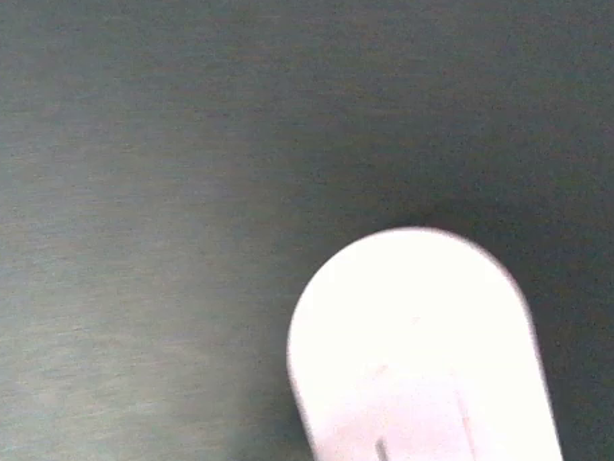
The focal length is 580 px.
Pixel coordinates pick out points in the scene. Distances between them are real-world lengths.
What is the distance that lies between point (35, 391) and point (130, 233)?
0.037 metres

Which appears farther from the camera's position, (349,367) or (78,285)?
(78,285)

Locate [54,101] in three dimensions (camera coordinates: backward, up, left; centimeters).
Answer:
(-11.4, 2.4, 4.7)

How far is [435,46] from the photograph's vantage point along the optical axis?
0.105 metres

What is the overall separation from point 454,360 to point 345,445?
0.021 meters

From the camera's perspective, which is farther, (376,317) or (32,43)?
(32,43)

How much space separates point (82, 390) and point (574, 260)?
98 millimetres

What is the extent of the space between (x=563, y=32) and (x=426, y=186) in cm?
3.7

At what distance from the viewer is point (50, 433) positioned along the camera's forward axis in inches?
4.68

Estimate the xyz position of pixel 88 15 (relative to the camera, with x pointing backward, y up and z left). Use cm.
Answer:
(-11.2, 4.0, 4.0)

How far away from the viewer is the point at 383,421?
0.088m

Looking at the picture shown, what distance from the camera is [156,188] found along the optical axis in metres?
0.113

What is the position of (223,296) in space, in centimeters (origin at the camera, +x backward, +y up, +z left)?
(-11.3, -1.3, 1.6)

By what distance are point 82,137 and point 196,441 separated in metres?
0.062

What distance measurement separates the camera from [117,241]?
0.375ft

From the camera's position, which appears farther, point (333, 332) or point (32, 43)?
point (32, 43)

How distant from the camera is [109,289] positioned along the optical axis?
4.54 inches

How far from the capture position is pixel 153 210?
0.371 feet

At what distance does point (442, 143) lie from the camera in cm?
10.6

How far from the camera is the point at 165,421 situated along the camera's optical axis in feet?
0.380
